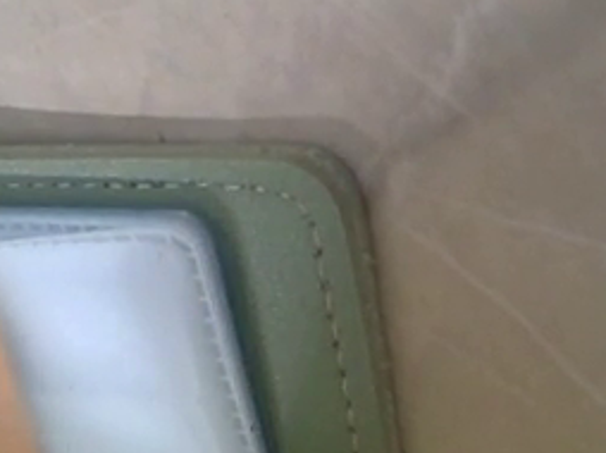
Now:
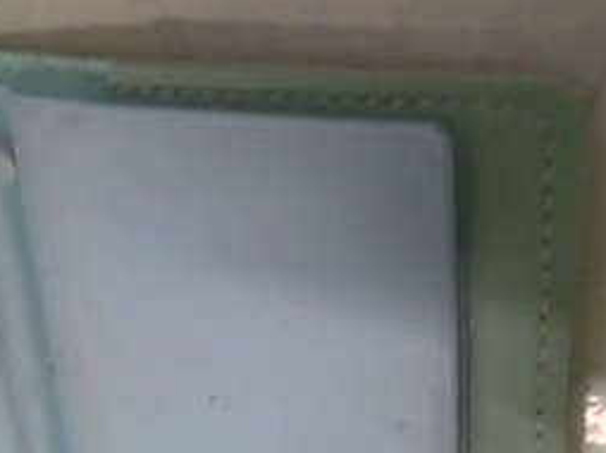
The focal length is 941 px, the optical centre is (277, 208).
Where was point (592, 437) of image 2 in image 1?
out of view
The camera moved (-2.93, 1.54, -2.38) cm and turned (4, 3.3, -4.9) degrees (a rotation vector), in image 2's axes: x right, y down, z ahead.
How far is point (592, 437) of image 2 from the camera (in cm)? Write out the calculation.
Same point in image 1: out of view, so can't triangulate
Depth by eye ≈ 11.0 cm
